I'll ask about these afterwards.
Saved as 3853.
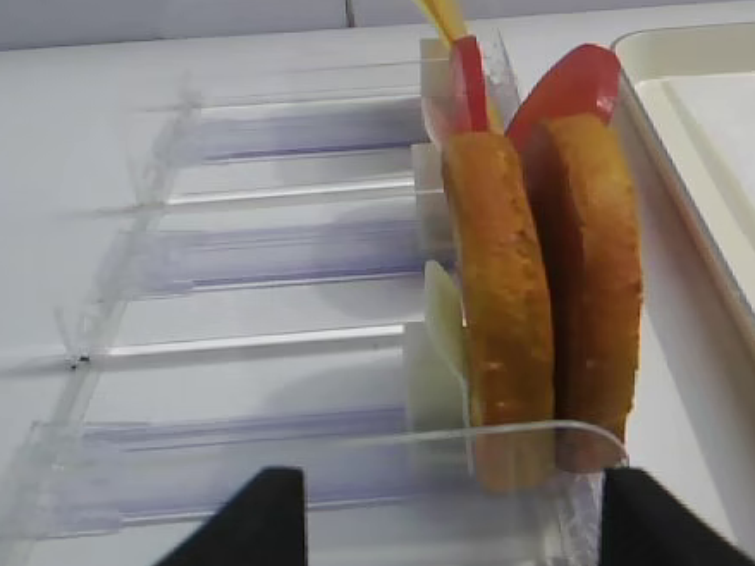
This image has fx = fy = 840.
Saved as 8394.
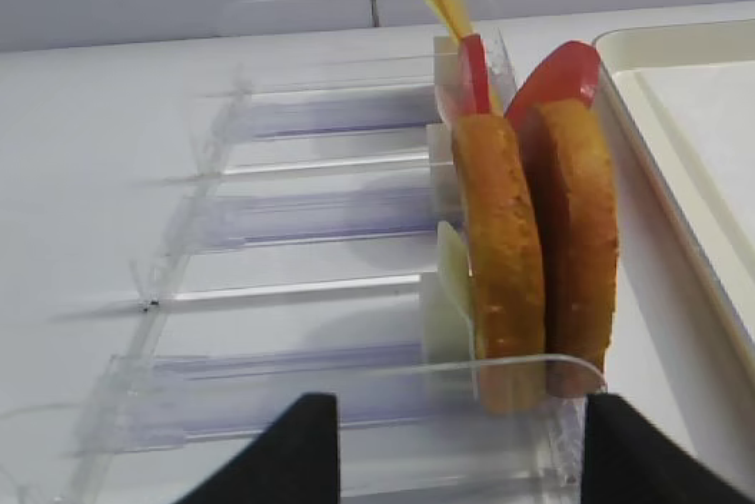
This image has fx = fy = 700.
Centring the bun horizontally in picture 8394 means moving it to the left.
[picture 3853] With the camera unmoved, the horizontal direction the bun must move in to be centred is left.
